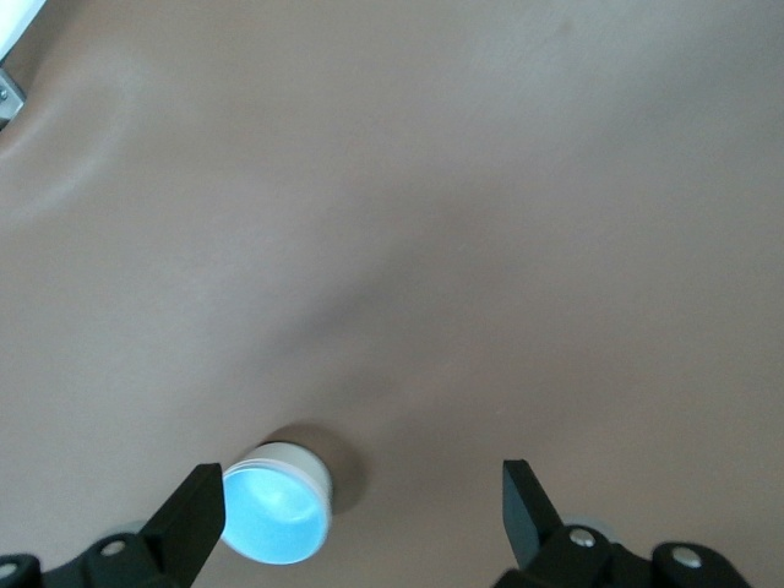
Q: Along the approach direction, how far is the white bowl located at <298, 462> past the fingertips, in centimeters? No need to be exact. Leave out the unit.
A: 26
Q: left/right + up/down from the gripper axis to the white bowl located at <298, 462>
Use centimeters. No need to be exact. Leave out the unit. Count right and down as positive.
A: (-8, 13)
